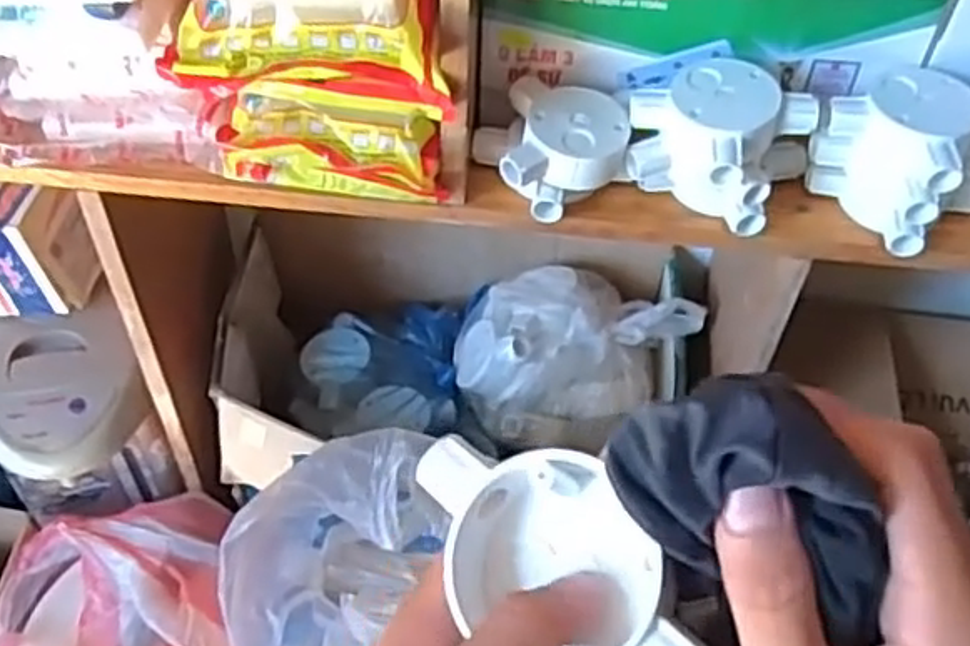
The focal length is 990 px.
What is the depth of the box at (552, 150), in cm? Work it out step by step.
Opposite edges: (516, 80), (616, 181)
Actual size: about 9.1 cm
Size in the image = sqrt((616 - 516)^2 + (181 - 80)^2) = 142 px
Distance from the camera = focal length * actual size / size in the image = 990 * 9.1 / 142 = 63.4 cm
